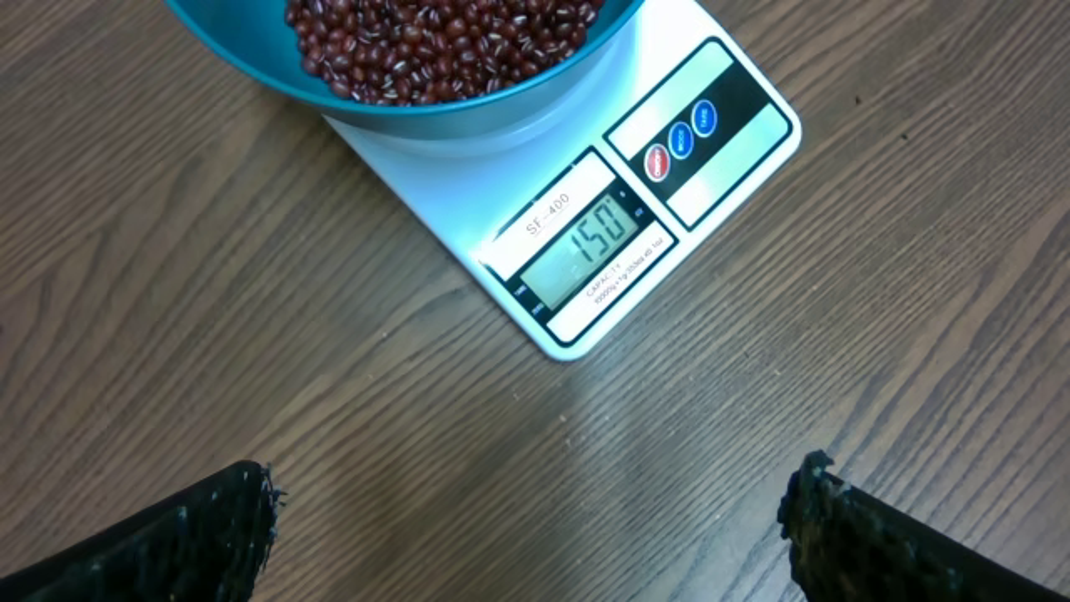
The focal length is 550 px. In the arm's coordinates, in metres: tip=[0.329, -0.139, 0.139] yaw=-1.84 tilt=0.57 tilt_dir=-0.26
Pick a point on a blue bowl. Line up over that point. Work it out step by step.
Blue bowl: at (239, 25)
Where the gripper would land: (536, 416)
Offset right in the image ≈ -0.100 m
Offset up in the image ≈ 0.134 m
Image right, in the arm's axes = (cos(yaw), sin(yaw)) = (cos(-1.84), sin(-1.84)) = (-0.266, -0.964)
Image up, in the arm's axes = (-sin(yaw), cos(yaw)) = (0.964, -0.266)
Move = offset right × image right + offset up × image up = -0.100 × (-0.266, -0.964) + 0.134 × (0.964, -0.266) = (0.156, 0.061) m
Goal = tip + move = (0.329, -0.139) + (0.156, 0.061) = (0.485, -0.078) m
Distance to move = √(0.156² + 0.061²) = 0.168 m
Already lined up (within 0.02 m)? 0.168 ≥ 0.02, so no
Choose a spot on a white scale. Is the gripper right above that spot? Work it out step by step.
White scale: at (570, 203)
Where the gripper would land: (536, 416)
Offset right in the image ≈ 0.013 m
Offset up in the image ≈ 0.091 m
Image right, in the arm's axes = (cos(yaw), sin(yaw)) = (cos(-1.84), sin(-1.84)) = (-0.266, -0.964)
Image up, in the arm's axes = (-sin(yaw), cos(yaw)) = (0.964, -0.266)
Move = offset right × image right + offset up × image up = 0.013 × (-0.266, -0.964) + 0.091 × (0.964, -0.266) = (0.084, -0.037) m
Goal = tip + move = (0.329, -0.139) + (0.084, -0.037) = (0.413, -0.176) m
Distance to move = √(0.084² + (-0.037)²) = 0.092 m
Lined up (within 0.02 m)? 0.092 ≥ 0.02, so no
